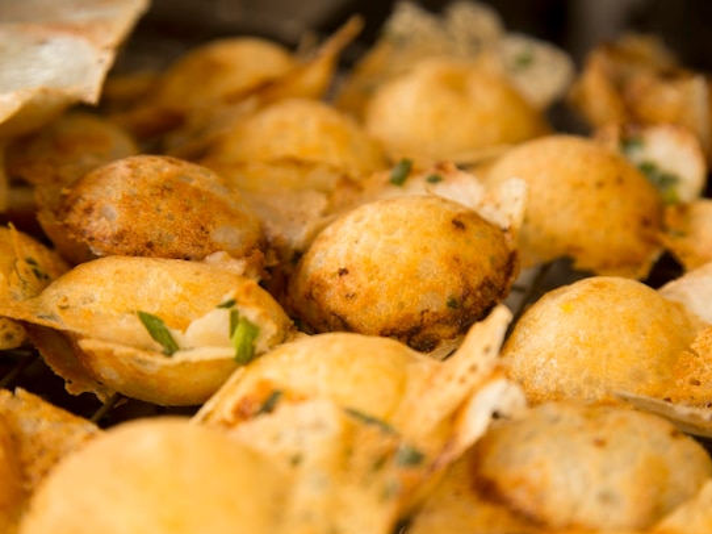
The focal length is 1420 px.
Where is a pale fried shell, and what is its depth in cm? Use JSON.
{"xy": [384, 386], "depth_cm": 23.7}
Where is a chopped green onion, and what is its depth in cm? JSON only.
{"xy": [244, 339], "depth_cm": 25.6}
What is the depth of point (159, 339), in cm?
26.2
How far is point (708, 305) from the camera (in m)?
0.29
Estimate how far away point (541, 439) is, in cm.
23.5
